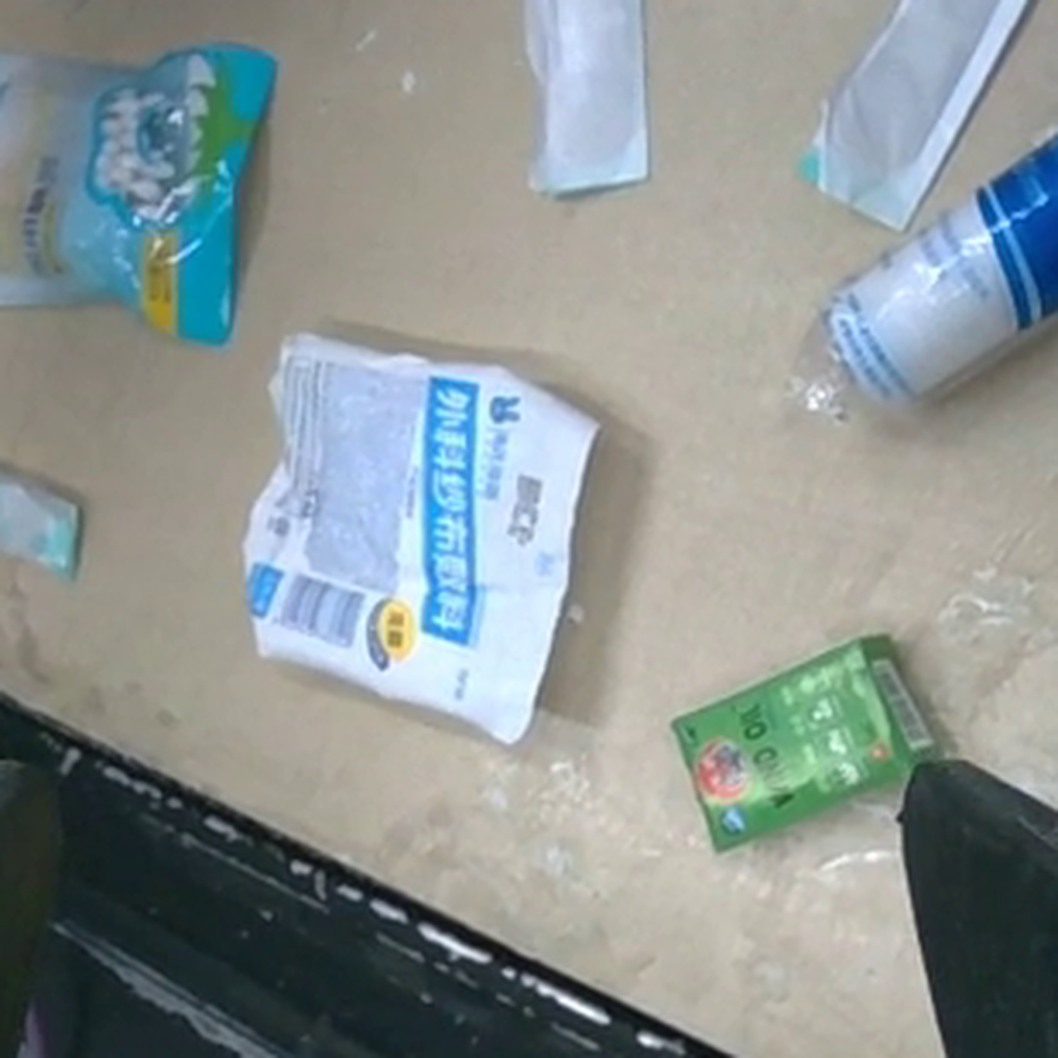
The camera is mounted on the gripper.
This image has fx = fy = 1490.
**If you measured straight from the small green box located at column 799, row 741 to the crumpled white packet located at column 426, row 529 with a ruler, what would you get? Round it.**
0.12 m.

**How wide should I open the fingers to get around the small green box located at column 799, row 741? Round it.**
0.03 m.

**The small green box located at column 799, row 741 — how long is it? Round it.**
0.06 m.

**Checking: how far is the blue-and-white bottle located at column 1035, row 237 from my camera right now? Round it.**
0.30 m.

**Estimate, in the real 3D scene, the distance from the pale blue packet located at column 77, row 176 to the blue-and-white bottle located at column 1035, row 237. Round it.**
0.32 m.

